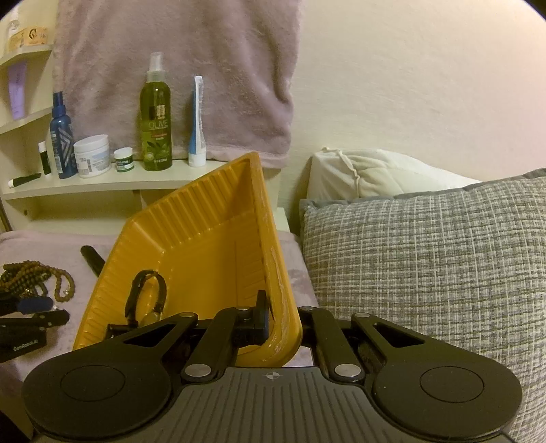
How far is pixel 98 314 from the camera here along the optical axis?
17.8cm

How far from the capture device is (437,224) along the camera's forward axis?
234 millimetres

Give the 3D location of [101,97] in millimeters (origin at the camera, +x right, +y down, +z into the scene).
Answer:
(-277, -219, 293)

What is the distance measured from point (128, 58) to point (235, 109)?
196mm

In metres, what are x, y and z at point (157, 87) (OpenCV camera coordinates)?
(-0.162, -0.205, 0.285)

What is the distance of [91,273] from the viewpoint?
285 millimetres

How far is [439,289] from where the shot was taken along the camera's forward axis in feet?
0.671

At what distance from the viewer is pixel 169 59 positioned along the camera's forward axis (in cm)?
28.6

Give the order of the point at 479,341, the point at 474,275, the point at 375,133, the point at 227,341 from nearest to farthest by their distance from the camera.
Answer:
the point at 227,341 < the point at 479,341 < the point at 474,275 < the point at 375,133

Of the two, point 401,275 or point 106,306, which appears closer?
point 106,306

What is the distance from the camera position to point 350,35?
0.323 meters

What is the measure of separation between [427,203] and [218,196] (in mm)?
248

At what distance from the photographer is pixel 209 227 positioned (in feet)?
1.008

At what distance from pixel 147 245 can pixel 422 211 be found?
335mm

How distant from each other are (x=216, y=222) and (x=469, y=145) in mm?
610

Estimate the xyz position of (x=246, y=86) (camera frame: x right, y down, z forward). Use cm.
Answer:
(-4.0, -21.6, 32.6)

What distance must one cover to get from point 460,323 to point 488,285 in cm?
4.6

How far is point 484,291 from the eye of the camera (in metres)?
0.175

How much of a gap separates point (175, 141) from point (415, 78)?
1.507 ft

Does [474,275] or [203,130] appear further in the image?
[203,130]

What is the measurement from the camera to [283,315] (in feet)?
0.321

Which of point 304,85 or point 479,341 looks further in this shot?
point 304,85

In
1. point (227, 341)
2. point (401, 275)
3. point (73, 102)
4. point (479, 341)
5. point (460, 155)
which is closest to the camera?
point (227, 341)
